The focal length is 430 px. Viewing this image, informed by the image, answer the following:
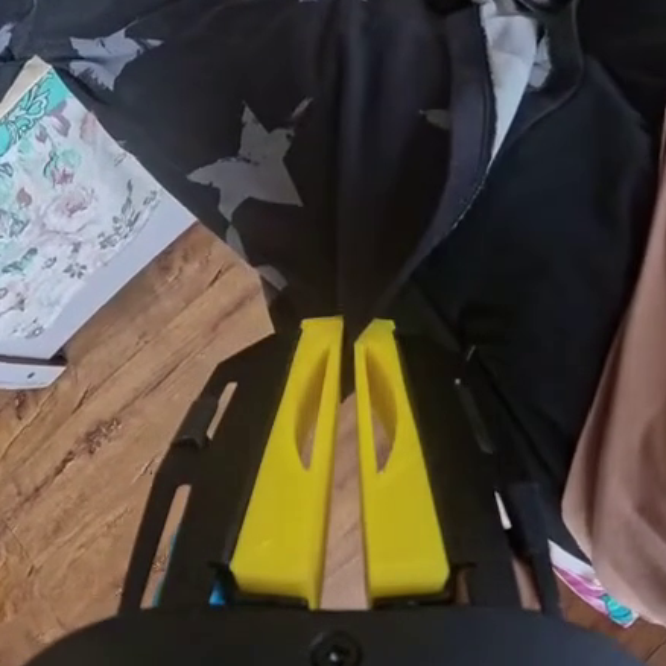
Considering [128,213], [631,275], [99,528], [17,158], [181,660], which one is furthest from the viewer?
[99,528]

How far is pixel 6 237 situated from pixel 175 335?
0.581 m

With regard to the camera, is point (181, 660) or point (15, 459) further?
point (15, 459)

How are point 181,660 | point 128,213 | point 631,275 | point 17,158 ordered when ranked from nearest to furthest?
point 181,660 < point 631,275 < point 17,158 < point 128,213

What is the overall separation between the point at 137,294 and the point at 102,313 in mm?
118

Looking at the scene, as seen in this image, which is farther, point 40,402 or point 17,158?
point 40,402

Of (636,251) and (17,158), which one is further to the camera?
(17,158)

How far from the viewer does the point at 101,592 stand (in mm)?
990

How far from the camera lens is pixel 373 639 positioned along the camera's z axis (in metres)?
0.049

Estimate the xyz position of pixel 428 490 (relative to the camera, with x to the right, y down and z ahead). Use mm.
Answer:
(17, 29, 75)

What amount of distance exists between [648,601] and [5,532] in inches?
60.16

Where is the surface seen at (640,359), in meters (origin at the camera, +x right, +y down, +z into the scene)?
(0.156, 0.015, 0.184)

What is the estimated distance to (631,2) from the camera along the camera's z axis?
0.238 meters

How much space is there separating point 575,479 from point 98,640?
0.236 meters

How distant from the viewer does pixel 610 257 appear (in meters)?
0.203

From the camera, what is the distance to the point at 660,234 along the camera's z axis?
0.187 meters

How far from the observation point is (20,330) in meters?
0.661

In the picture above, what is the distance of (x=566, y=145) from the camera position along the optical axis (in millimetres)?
216

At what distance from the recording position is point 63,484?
1.025 metres

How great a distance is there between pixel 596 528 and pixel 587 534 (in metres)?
0.017

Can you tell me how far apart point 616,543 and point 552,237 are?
0.177m

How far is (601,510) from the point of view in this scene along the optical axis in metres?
0.196

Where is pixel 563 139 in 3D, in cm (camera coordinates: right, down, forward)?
(13.7, -11.5, 21.7)
